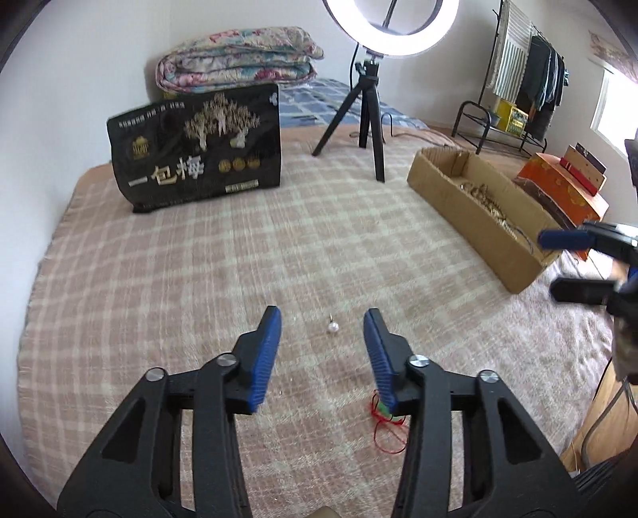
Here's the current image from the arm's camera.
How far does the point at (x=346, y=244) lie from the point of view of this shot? roughly 278 mm
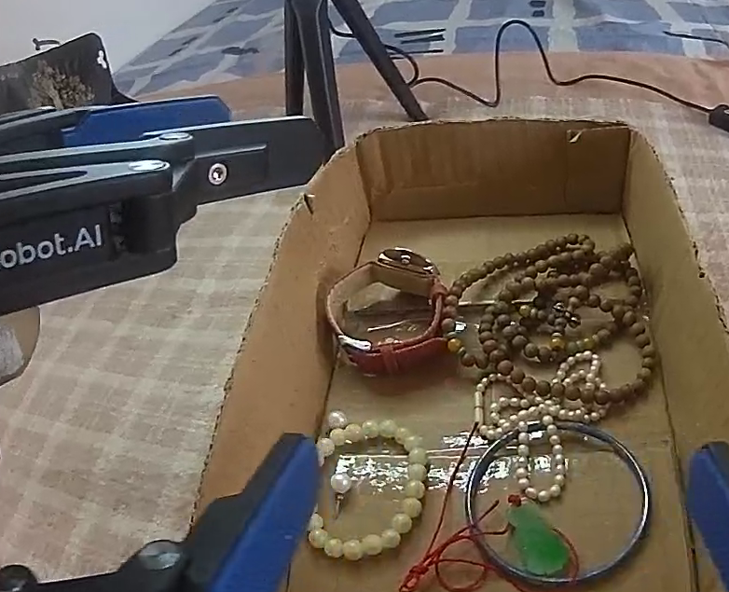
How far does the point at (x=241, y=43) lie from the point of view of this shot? roughly 786 mm
